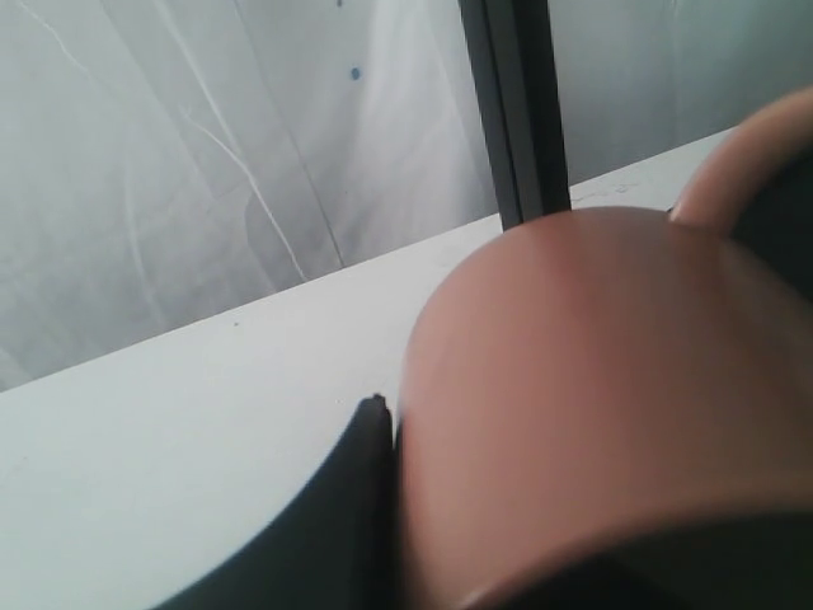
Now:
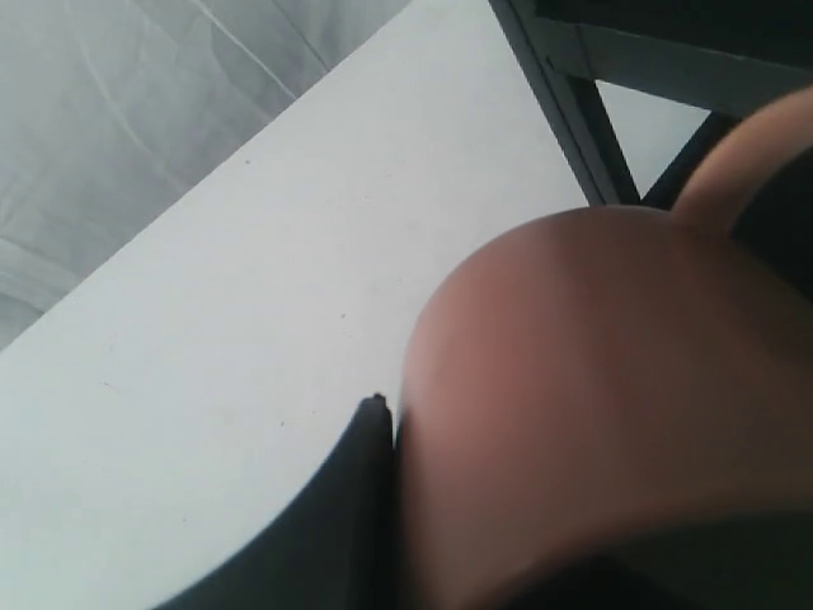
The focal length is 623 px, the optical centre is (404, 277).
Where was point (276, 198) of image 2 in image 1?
[250, 369]
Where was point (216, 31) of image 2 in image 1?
[254, 199]
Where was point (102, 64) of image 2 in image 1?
[139, 193]
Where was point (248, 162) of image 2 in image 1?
[236, 323]
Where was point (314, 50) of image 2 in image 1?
[335, 242]
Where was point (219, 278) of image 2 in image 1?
[161, 433]
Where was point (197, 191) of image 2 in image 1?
[175, 333]
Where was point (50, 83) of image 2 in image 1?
[83, 193]
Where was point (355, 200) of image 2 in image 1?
[327, 399]
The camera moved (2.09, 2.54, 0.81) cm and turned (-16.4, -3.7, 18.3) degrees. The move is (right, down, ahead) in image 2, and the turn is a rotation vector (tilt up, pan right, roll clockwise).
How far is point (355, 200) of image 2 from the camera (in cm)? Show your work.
Match in image 1: (327, 399)
Lens distortion: small
Corrected for the turn = (327, 399) rotated by (16.4, 3.7, -18.3) degrees = (381, 233)
Parallax in y = 233 - 200 = 33 px
Pixels from centre = 233 - 277 = -44 px
Depth = (focal length * move down - pixels from centre * move ahead) / parallax = (623 * 2.54 - (-44) * 0.81) / 33 = (1582.42 - (-35.64)) / 33 = 1618.06 / 33 = 49.0 cm
